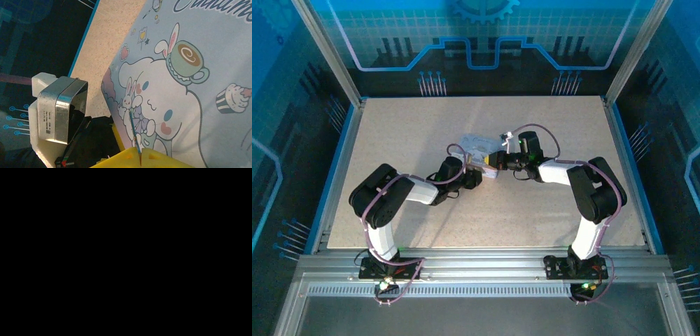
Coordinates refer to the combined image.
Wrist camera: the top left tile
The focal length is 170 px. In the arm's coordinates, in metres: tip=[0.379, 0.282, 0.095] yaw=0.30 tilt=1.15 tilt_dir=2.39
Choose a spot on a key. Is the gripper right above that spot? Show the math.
Key: pixel (133, 129)
Going straight down, the gripper lands at: (159, 158)
Gap right in the picture ≈ -0.025 m
Gap up in the picture ≈ 0.023 m
Picture right, in the arm's axes = (cos(yaw), sin(yaw)) = (cos(0.30), sin(0.30)) = (0.955, 0.296)
Picture up, in the arm's axes = (-sin(yaw), cos(yaw)) = (-0.296, 0.955)
Move = gap right × picture right + gap up × picture up = -0.025 × (0.955, 0.296) + 0.023 × (-0.296, 0.955) = (-0.031, 0.015) m
New position = tip + move = (0.379, 0.282) + (-0.031, 0.015) = (0.348, 0.297) m
Length of the move = √((-0.031)² + 0.015²) = 0.034 m
Lined up (within 0.02 m)? 0.034 ≥ 0.02, so no
